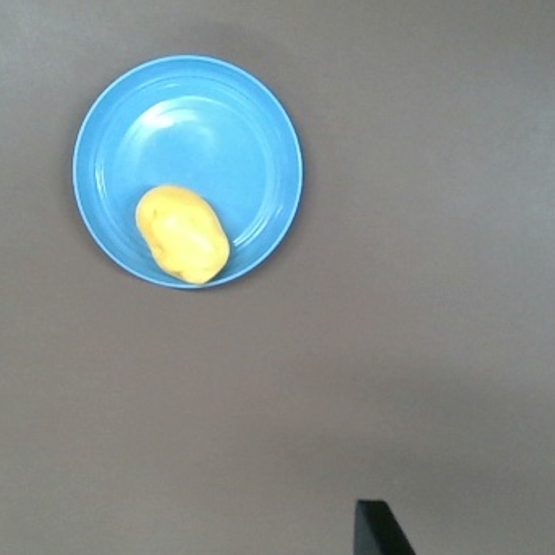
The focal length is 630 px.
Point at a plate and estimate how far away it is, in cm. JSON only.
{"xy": [190, 122], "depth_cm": 55.2}
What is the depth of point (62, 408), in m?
0.61
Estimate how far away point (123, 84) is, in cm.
53.8
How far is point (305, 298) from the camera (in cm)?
58.1
